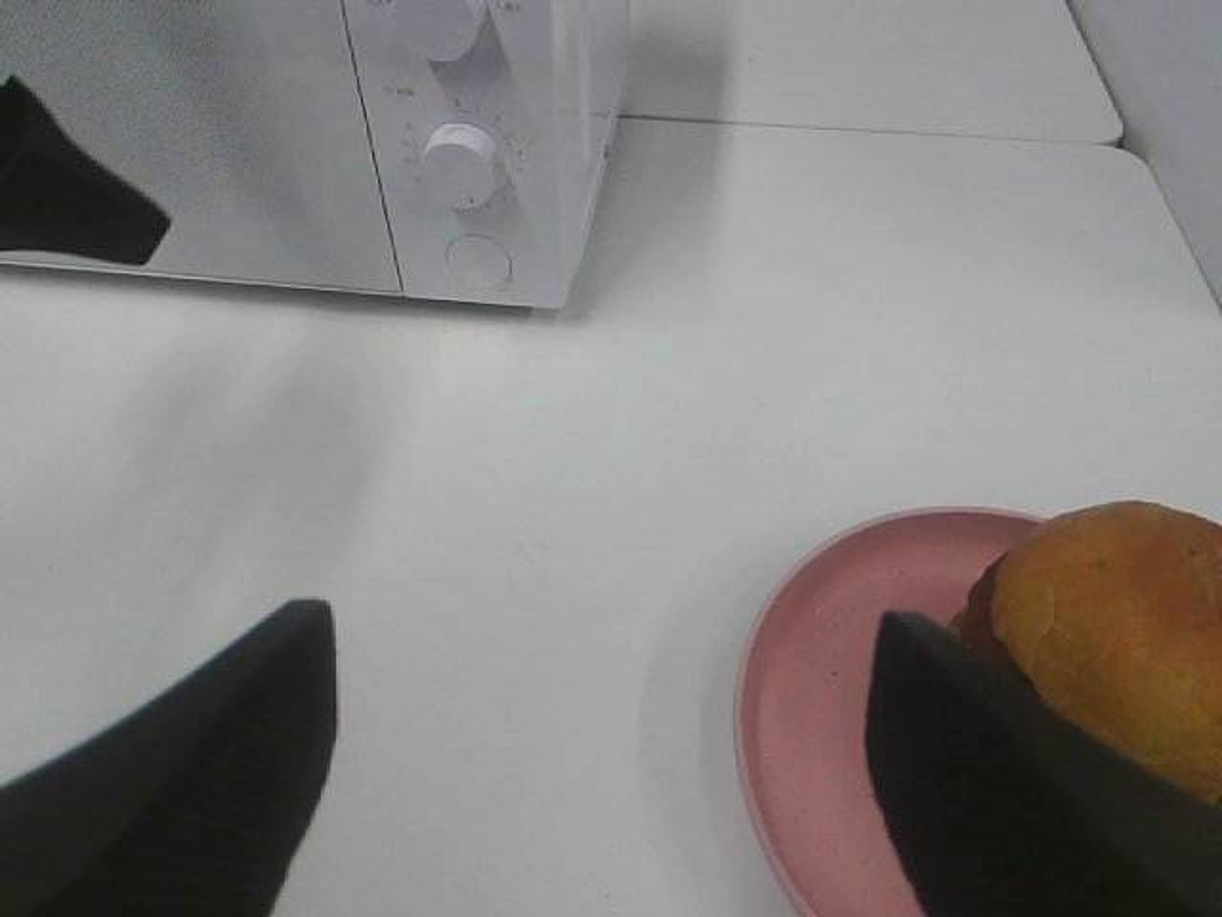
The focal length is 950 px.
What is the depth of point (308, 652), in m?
0.109
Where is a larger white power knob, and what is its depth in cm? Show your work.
Location: (464, 172)
Opposite edges: (431, 136), (491, 196)
Size in the image = √((491 − 431)² + (196 − 136)²) = 85 px
Real size ≈ 3.9 cm
Depth = focal length × real size ÷ size in the image = 950 × 3.9 ÷ 85 = 43.6 cm
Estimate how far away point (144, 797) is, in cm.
7.8
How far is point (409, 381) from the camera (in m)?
0.508
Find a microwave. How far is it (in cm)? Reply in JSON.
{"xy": [396, 148], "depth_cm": 46.4}
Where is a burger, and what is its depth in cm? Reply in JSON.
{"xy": [1100, 610], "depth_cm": 26.3}
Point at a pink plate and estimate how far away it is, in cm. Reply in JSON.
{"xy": [913, 562], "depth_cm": 39.9}
